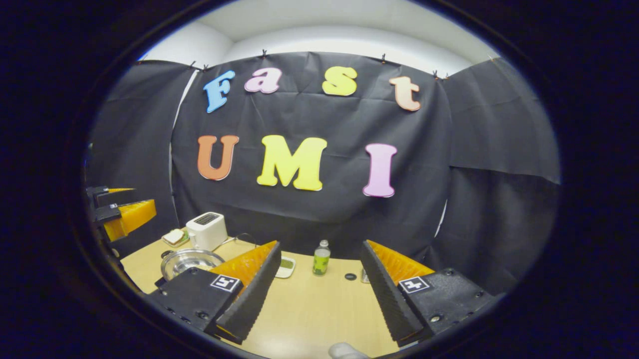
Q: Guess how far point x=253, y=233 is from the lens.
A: Maybe 82.8 cm.
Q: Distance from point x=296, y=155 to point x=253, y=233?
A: It's about 51.8 cm.
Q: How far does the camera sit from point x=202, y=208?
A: It's about 83.2 cm away.
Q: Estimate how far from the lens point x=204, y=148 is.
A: Roughly 75.7 cm from the viewpoint.
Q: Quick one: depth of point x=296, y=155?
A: Maybe 73.4 cm.
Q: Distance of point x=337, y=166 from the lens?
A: The camera is 72.6 cm from point x=337, y=166.
